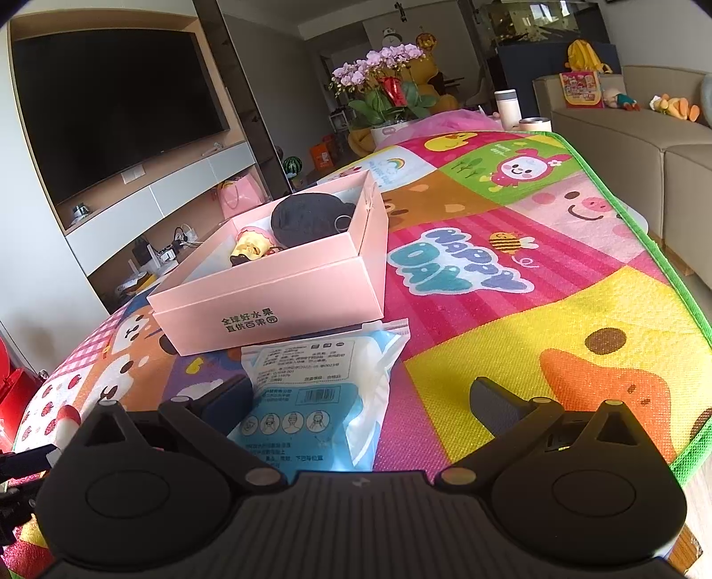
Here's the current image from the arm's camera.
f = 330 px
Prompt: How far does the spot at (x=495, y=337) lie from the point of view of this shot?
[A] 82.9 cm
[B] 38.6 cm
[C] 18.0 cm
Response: [C] 18.0 cm

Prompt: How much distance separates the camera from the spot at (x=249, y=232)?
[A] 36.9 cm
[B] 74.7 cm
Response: [A] 36.9 cm

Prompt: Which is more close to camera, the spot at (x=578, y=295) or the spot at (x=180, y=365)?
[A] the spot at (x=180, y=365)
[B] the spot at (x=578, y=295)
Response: [B] the spot at (x=578, y=295)

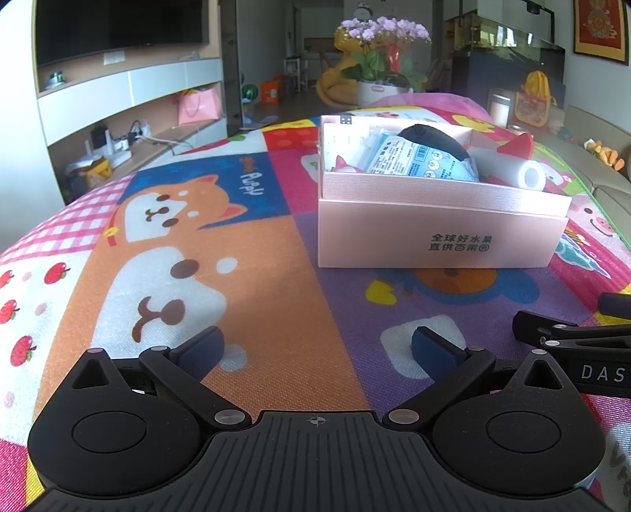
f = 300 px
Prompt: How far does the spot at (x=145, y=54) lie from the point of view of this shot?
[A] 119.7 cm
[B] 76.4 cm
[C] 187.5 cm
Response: [A] 119.7 cm

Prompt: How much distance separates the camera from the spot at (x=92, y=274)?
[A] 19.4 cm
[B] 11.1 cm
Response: [A] 19.4 cm

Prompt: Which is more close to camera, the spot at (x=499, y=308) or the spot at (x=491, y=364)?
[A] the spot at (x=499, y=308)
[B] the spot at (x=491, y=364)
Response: [B] the spot at (x=491, y=364)

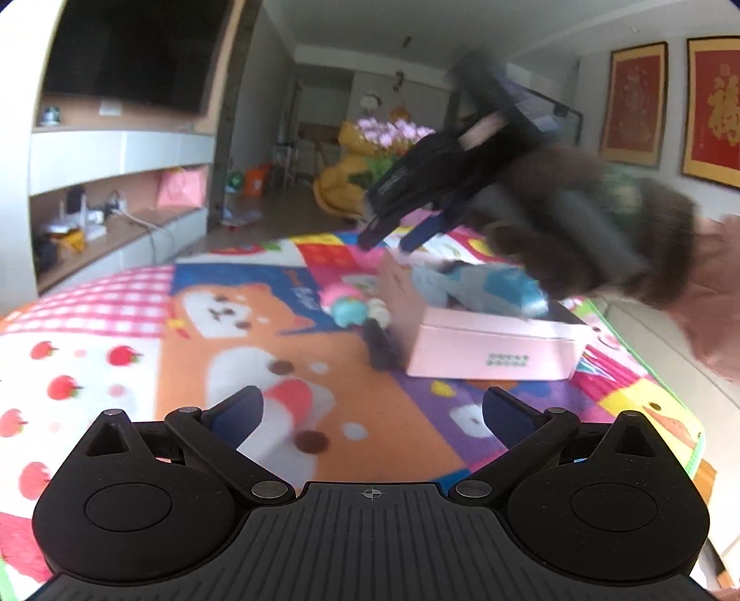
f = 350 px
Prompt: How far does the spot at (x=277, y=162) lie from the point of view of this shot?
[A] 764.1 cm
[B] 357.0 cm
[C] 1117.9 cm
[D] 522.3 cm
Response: [D] 522.3 cm

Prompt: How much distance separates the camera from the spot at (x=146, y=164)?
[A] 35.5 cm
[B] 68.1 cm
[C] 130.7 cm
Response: [C] 130.7 cm

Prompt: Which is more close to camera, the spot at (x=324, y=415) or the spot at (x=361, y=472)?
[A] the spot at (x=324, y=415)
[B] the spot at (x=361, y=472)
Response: [B] the spot at (x=361, y=472)

